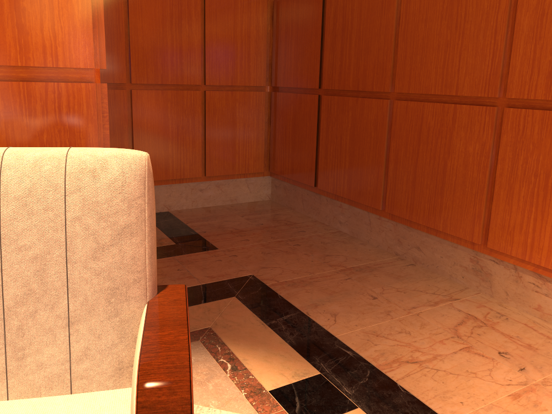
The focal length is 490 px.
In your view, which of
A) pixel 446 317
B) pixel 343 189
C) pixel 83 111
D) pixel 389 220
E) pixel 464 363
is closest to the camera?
pixel 83 111

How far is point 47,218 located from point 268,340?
1304 millimetres

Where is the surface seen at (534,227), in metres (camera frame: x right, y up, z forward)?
(1.28, -0.10, 2.42)

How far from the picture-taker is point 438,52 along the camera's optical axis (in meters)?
2.80

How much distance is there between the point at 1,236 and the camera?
3.81ft

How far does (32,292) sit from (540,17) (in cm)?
239

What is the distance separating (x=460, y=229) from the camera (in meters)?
2.81

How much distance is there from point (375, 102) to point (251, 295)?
5.13 feet

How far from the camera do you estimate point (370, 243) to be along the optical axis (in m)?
3.59

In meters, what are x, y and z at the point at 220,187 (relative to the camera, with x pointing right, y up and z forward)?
(-0.51, 0.18, 4.50)

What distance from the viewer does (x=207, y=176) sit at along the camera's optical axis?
4.38 metres

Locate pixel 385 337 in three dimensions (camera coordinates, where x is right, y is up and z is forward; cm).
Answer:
(51, -60, 229)

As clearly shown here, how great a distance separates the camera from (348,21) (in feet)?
11.3

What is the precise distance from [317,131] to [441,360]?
228cm

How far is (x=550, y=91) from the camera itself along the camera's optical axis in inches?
89.4

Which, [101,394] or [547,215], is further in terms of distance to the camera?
[547,215]

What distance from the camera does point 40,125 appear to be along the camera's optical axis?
5.32ft

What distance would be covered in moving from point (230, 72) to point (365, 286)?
92.1 inches

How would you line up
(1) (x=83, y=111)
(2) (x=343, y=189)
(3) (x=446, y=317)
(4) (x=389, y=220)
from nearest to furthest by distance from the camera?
(1) (x=83, y=111), (3) (x=446, y=317), (4) (x=389, y=220), (2) (x=343, y=189)

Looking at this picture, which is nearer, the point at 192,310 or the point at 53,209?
the point at 53,209

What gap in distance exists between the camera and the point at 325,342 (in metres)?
2.23

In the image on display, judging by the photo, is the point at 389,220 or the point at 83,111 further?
the point at 389,220

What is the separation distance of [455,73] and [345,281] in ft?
4.42
